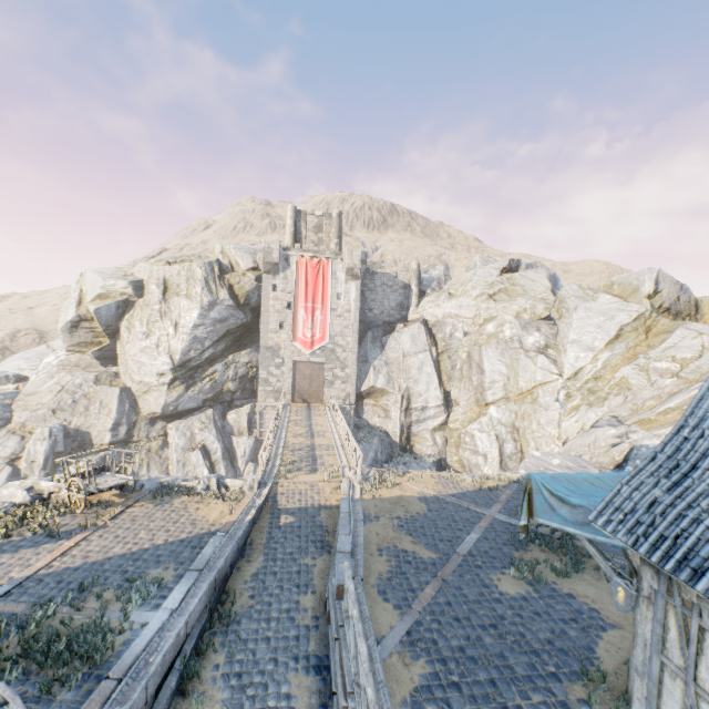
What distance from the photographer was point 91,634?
22.7ft

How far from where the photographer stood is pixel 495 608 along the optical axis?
8484 mm

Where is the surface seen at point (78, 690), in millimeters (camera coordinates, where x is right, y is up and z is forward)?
(-4773, -5805, 6121)

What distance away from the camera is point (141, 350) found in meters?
31.8

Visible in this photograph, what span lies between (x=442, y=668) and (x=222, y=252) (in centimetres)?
3658

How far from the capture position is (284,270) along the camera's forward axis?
32.5m

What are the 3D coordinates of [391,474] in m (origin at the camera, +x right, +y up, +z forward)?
(1.70, -5.51, 16.25)

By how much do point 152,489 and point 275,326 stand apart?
66.5ft

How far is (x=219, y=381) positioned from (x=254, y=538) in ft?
75.1

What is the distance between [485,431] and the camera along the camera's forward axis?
2730cm

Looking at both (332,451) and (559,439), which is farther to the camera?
(559,439)

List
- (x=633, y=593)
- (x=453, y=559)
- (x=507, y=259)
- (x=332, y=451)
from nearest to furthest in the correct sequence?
1. (x=633, y=593)
2. (x=453, y=559)
3. (x=332, y=451)
4. (x=507, y=259)

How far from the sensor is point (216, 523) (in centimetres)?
1173

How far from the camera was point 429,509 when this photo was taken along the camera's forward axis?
13.5 meters

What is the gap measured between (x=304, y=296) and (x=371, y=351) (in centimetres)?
869

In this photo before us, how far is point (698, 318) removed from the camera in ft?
86.0

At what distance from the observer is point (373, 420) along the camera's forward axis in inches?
1321

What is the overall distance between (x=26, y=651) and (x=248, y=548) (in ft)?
18.2

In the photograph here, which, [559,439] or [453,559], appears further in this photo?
[559,439]

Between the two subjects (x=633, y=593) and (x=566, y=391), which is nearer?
(x=633, y=593)

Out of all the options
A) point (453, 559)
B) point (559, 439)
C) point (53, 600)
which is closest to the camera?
point (53, 600)

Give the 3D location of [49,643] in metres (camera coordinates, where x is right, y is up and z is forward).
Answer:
(-5.96, -5.63, 6.92)

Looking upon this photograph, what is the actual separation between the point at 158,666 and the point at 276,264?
29.1 meters
